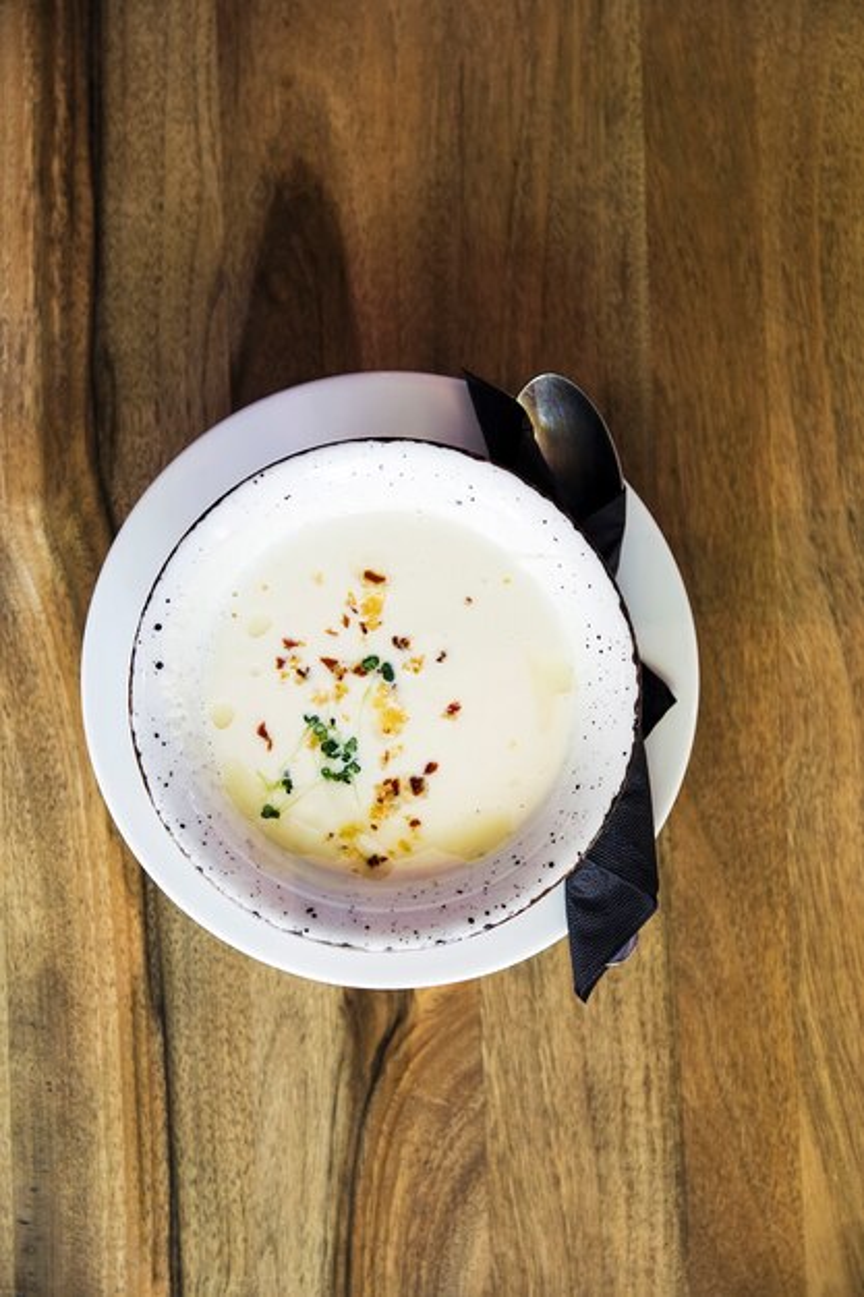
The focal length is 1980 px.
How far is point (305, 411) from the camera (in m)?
0.634
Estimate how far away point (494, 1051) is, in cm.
69.6
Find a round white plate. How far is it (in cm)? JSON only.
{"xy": [183, 510], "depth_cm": 63.7}
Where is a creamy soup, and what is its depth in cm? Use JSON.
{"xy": [388, 695], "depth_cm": 64.0}
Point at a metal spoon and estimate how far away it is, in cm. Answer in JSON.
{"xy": [574, 469], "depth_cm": 65.6}
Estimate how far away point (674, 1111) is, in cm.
69.8
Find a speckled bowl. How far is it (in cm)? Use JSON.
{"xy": [347, 891], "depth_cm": 64.4}
